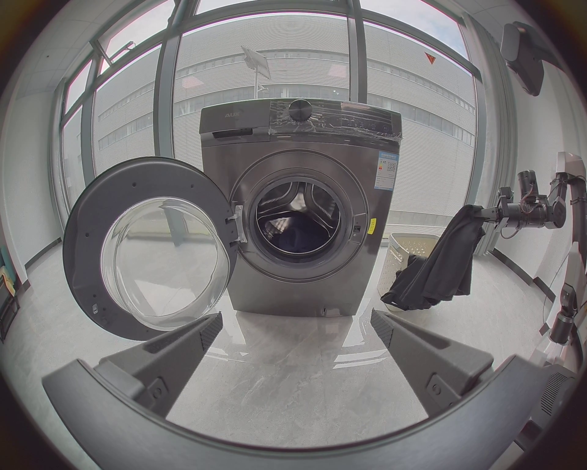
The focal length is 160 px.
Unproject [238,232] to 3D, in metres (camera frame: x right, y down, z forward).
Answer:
(-0.185, -0.008, 0.516)

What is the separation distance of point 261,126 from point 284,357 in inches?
30.61

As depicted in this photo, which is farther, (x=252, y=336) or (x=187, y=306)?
(x=252, y=336)

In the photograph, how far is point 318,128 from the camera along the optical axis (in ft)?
1.176

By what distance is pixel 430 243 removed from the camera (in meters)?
0.760

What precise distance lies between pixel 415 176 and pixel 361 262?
46.22 inches

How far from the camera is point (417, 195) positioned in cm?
120.1

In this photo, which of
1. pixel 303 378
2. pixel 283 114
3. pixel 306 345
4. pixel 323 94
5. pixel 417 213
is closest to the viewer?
pixel 283 114

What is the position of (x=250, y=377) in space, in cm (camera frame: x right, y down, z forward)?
(-15.5, 51.4, 43.9)

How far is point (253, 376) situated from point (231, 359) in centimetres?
11.4

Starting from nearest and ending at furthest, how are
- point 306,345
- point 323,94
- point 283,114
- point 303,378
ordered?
point 283,114 → point 303,378 → point 306,345 → point 323,94

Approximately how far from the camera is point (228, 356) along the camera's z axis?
0.505 m

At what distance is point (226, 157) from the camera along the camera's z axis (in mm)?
408

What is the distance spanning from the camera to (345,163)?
1.322 feet

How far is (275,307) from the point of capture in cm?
66.4

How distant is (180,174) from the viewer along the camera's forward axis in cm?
28.5

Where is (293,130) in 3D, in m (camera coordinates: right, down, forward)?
(0.000, -0.269, 0.366)

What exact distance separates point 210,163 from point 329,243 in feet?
1.581

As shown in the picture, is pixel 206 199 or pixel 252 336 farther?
pixel 252 336

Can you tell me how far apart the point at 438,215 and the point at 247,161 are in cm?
184.0

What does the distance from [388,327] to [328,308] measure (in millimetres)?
644

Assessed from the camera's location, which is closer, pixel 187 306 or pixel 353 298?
pixel 187 306

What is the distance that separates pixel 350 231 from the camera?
499 millimetres
